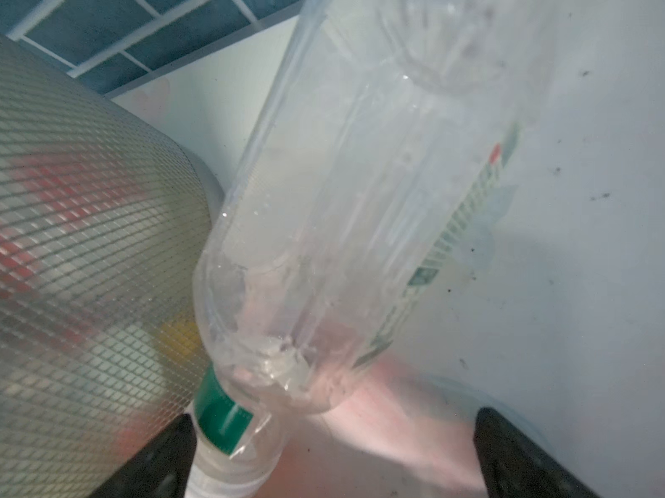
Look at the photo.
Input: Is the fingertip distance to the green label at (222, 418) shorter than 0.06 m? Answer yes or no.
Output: Yes.
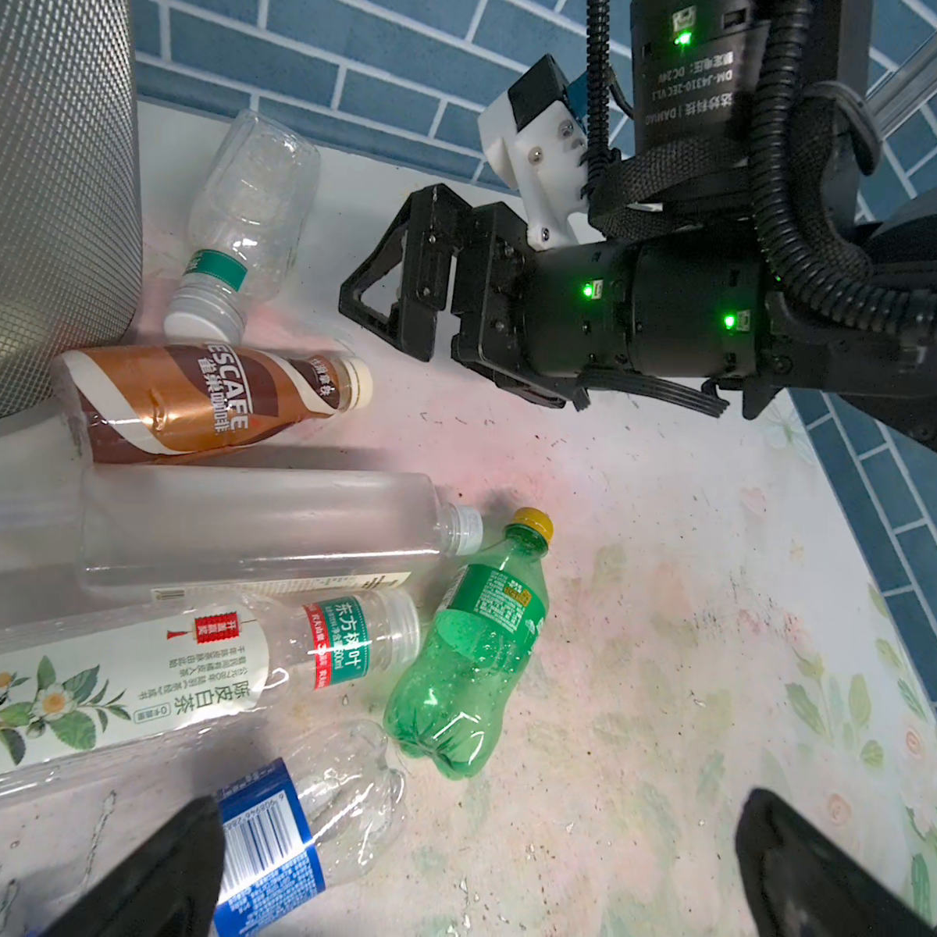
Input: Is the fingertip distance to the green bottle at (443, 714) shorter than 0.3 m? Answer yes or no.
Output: Yes.
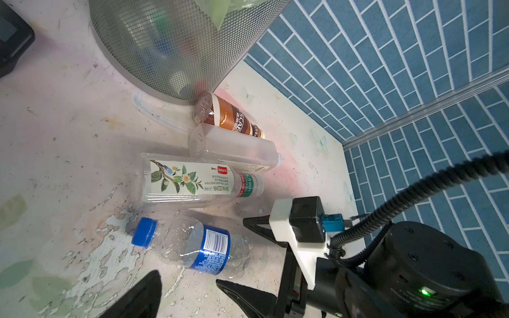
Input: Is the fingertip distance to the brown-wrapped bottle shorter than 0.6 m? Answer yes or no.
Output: Yes.
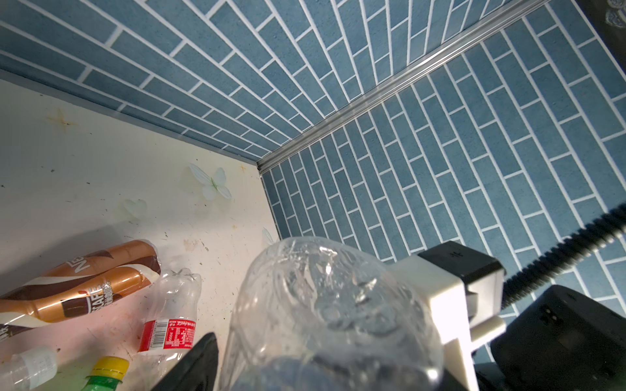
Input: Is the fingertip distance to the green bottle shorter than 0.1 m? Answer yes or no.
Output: No.
